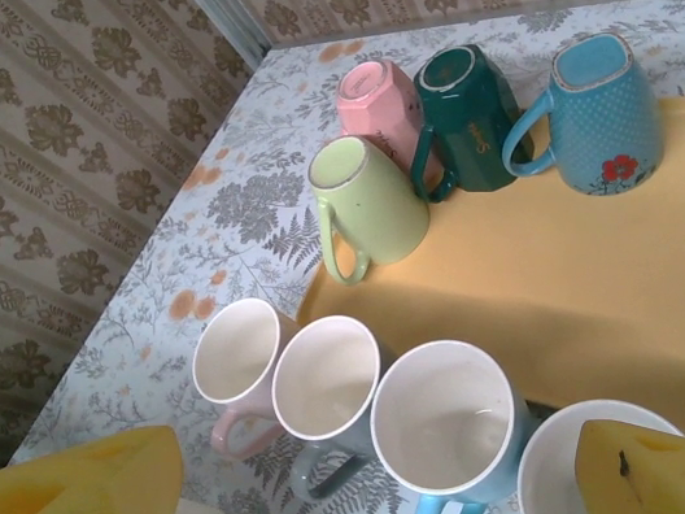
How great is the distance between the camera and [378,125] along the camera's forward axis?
44.1cm

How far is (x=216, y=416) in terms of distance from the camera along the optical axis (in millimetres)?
492

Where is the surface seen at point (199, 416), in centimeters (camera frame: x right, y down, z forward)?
(-13.9, 15.5, 50.3)

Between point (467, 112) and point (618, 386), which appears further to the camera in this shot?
point (467, 112)

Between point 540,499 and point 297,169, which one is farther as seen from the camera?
point 297,169

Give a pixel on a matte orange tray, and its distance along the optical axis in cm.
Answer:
(680, 281), 33.3 cm

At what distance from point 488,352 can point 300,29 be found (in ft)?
2.111

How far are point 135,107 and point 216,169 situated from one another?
0.162 metres

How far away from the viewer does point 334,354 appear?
0.365 m

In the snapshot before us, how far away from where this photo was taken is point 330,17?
764 mm

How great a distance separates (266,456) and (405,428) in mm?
183

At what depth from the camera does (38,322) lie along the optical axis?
69.8cm

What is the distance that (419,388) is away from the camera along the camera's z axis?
31.1cm

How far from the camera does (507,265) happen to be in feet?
1.338

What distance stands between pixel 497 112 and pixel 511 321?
6.49 inches

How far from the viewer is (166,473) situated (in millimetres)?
90

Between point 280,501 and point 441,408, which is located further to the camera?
point 280,501

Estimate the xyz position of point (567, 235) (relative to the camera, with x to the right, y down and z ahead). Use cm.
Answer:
(18.0, -1.7, 39.3)
